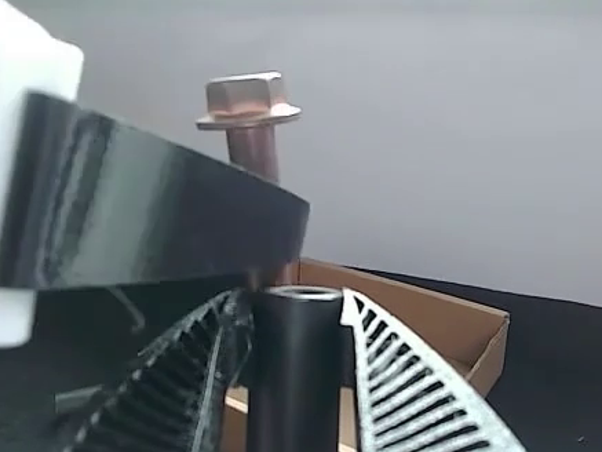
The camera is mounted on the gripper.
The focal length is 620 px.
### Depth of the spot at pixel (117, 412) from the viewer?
4 inches.

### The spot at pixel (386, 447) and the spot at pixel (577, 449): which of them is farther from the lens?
The spot at pixel (577, 449).

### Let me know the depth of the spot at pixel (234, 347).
5 inches.

